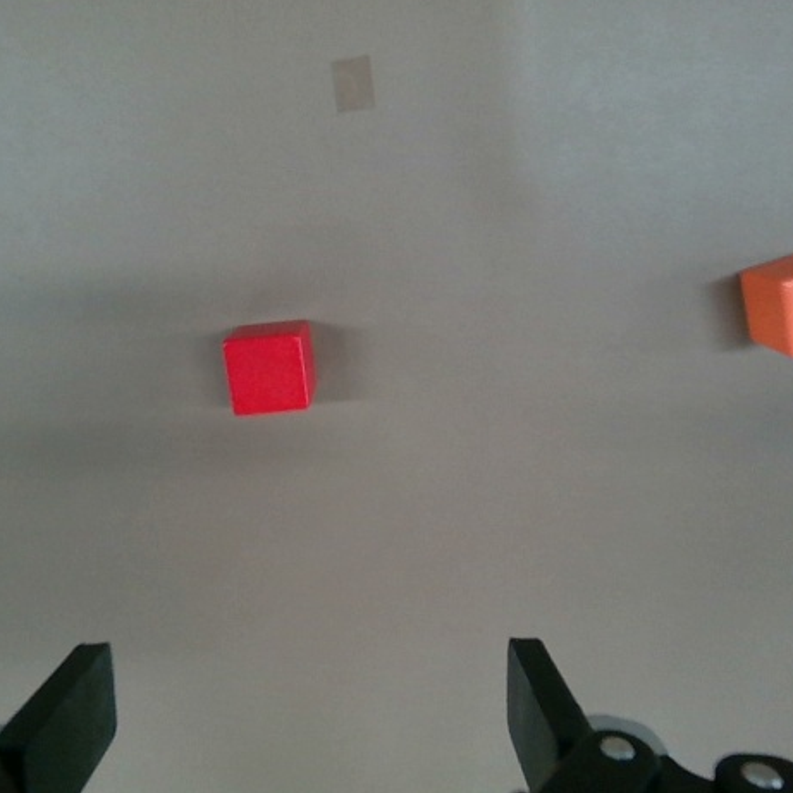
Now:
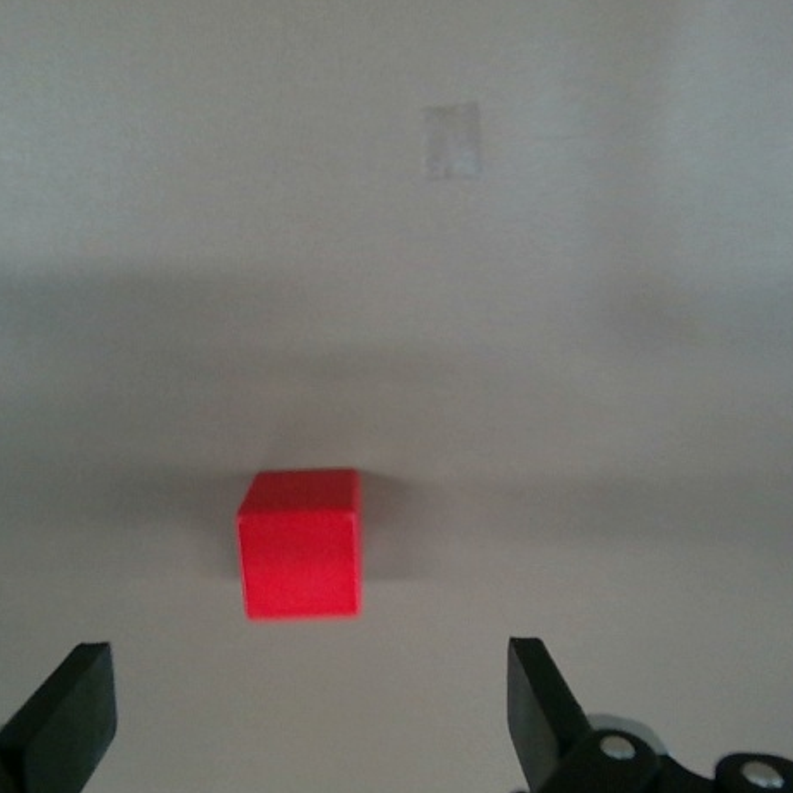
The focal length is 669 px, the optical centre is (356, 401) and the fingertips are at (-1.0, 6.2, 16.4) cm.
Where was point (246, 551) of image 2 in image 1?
[230, 366]
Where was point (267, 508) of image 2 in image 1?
[242, 337]
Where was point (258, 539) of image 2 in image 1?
[238, 357]
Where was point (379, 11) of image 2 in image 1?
out of view
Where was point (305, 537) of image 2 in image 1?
[269, 355]
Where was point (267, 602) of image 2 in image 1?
[247, 403]
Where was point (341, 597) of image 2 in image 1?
[297, 396]
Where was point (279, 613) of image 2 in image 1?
[257, 411]
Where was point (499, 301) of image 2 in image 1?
[398, 193]
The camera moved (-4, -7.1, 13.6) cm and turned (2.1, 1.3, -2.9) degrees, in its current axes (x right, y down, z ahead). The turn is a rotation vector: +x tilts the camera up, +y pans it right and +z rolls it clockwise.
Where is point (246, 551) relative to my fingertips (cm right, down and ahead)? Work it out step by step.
In image 1: (230, 366)
Lens distortion: small
With the camera's turn undone = (230, 366) rotated by (-2.1, -1.3, 2.9) degrees = (216, 384)
Shift in y = 384 - 551 = -167 px
Pixels from centre = 384 - 401 = -17 px
Depth = (focal length * move down - pixels from centre * move ahead) / shift = (669 * (-7.1) - (-17) * 13.6) / (-167) = (-4749.9 - (-231.2)) / (-167) = -4518.7 / (-167) = 27.1 cm
Right of the camera = (x - centre x) * depth / focal length = (246 - 356) * 27.1 / 669 = -4.5 cm
Down from the camera = (y - centre y) * depth / focal length = (551 - 401) * 27.1 / 669 = 6.1 cm
Offset = (right, down, depth) - fingertips = (-4.5, 6.1, 27.1) - (-1.0, 6.2, 16.4) = (-3.5, -0.1, 10.7) cm
Would the fingertips close on that exact spot? no
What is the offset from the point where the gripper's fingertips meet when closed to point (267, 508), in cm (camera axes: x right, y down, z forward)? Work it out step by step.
In image 1: (242, 337)
Lens distortion: small
With the camera's turn undone = (242, 337) rotated by (-2.1, -1.3, 2.9) degrees = (229, 355)
Shift in y = 355 - 508 = -153 px
Pixels from centre = 355 - 401 = -46 px
Depth = (focal length * move down - pixels from centre * move ahead) / shift = (669 * (-7.1) - (-46) * 13.6) / (-153) = (-4749.9 - (-625.6)) / (-153) = -4124.3 / (-153) = 27.0 cm
Right of the camera = (x - centre x) * depth / focal length = (267 - 356) * 27.0 / 669 = -3.6 cm
Down from the camera = (y - centre y) * depth / focal length = (508 - 401) * 27.0 / 669 = 4.3 cm
Offset = (right, down, depth) - fingertips = (-3.6, 4.3, 27.0) - (-1.0, 6.2, 16.4) = (-2.6, -1.9, 10.6) cm
Would the fingertips close on that exact spot? no
